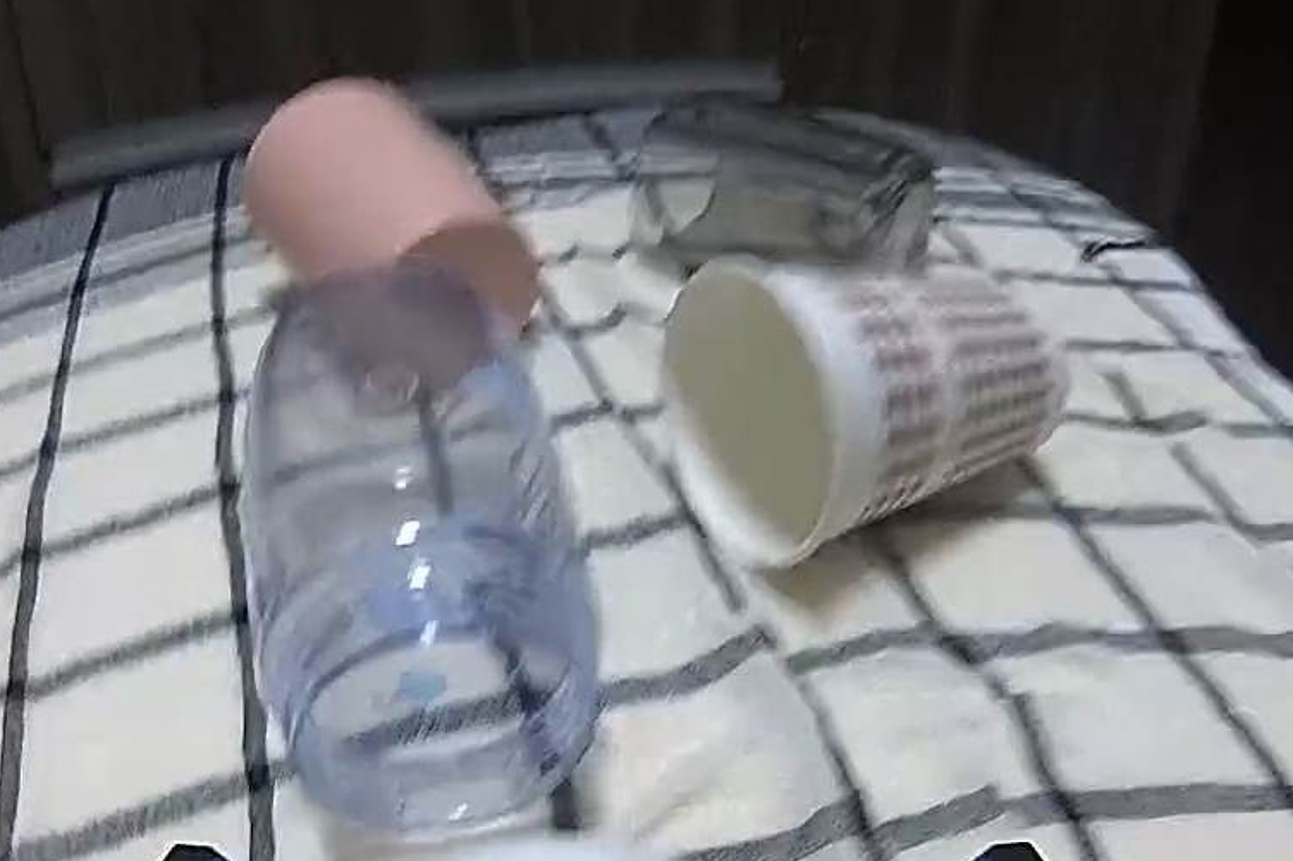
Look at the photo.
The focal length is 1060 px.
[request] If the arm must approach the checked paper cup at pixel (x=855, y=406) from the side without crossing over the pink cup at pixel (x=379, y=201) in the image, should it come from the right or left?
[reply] right
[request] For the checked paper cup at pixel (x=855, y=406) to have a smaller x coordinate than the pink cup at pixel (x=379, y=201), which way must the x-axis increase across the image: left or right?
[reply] left
